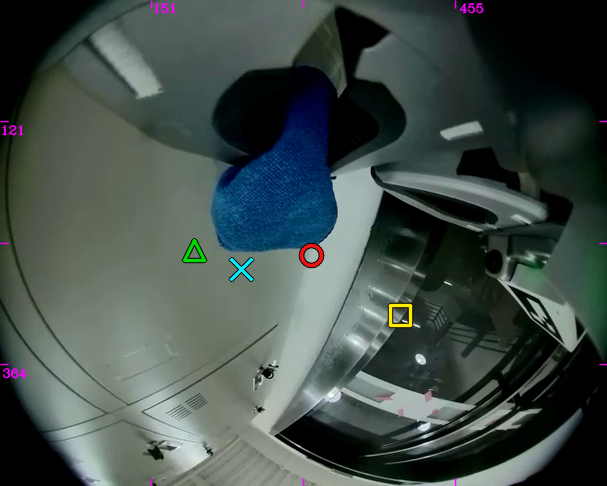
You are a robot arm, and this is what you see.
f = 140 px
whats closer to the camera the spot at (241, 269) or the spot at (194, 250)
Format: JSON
{"answer": "spot at (194, 250)"}
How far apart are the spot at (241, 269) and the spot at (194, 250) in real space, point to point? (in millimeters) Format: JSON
{"answer_mm": 55}
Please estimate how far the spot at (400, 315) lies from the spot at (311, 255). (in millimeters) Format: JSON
{"answer_mm": 342}
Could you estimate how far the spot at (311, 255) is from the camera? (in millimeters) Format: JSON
{"answer_mm": 278}
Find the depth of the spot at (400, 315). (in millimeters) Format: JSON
{"answer_mm": 353}
